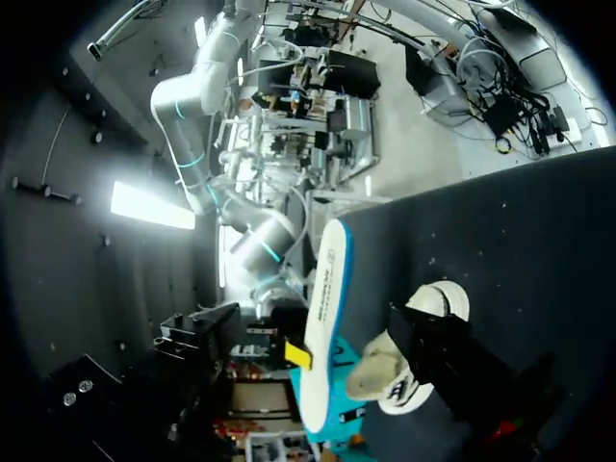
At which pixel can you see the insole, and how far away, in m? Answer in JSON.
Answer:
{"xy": [325, 307], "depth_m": 0.170}

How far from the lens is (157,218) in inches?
74.99

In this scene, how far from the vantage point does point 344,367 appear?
1.432ft

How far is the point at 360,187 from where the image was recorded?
6.914ft

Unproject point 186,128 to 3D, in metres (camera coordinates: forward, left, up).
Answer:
(0.384, 0.318, 0.272)

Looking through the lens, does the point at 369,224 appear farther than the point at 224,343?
Yes

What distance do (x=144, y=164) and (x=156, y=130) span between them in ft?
1.879

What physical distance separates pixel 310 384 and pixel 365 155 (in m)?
1.984

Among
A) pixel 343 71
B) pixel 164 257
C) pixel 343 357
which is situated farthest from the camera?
pixel 164 257

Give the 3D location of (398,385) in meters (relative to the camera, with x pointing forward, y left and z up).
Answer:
(0.184, -0.105, -0.181)

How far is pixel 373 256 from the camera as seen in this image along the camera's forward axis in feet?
1.466

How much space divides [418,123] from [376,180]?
0.704m

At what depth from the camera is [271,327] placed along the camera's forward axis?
0.269m

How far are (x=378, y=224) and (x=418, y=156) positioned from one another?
108.3 cm

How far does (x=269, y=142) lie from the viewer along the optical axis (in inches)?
140.17

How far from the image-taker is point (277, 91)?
1.825 metres

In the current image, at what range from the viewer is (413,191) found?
126.2cm

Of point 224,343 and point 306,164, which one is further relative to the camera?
point 306,164
